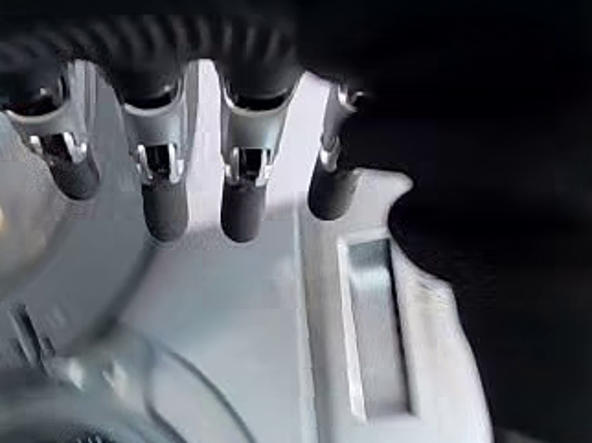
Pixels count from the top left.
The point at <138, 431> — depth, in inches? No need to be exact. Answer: 14 inches
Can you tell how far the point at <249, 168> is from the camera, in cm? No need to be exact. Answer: 14 centimetres
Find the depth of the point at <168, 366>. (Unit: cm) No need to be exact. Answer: 37 centimetres
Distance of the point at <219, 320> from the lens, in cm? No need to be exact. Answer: 38 centimetres
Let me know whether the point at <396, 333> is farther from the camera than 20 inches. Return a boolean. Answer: false
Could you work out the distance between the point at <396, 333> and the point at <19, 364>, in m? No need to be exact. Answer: 0.27 metres
